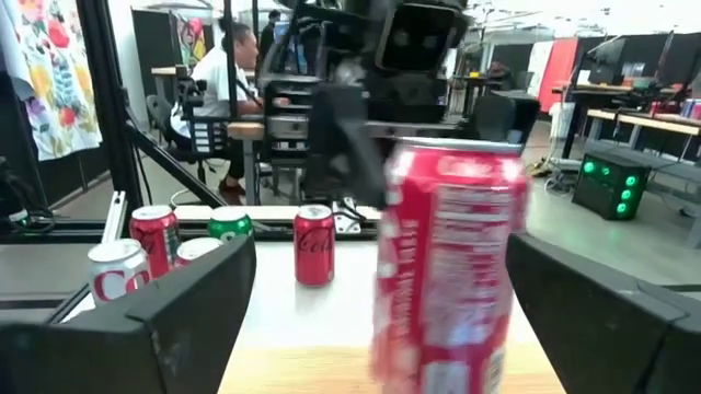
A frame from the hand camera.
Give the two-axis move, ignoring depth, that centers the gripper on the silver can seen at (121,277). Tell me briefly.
0.281 m left and 0.182 m down in the tool frame.
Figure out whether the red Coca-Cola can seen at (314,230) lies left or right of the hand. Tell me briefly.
Left, judging by the image.
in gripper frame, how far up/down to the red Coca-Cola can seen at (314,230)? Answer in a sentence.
For the arm to point straight at the red Coca-Cola can seen at (314,230), its up/down shift in the end effector's frame is 0.188 m down.
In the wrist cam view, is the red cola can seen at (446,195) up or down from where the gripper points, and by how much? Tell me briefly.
Estimate: 0.013 m up.
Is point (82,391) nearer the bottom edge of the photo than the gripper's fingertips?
Yes.
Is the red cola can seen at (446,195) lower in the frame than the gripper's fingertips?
No.
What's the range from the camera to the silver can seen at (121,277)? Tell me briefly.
Somewhere near 0.417 m.
